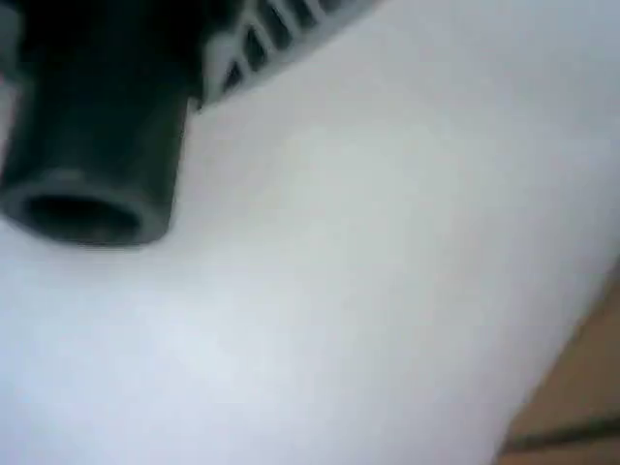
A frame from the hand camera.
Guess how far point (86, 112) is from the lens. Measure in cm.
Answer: Approx. 6.6 cm
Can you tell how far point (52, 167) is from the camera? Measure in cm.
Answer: Approx. 6.4 cm
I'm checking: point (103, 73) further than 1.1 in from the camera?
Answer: Yes
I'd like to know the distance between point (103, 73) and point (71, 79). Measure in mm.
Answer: Approx. 5 mm
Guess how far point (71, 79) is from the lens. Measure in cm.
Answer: Approx. 6.7 cm
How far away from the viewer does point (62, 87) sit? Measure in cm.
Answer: Approx. 6.6 cm
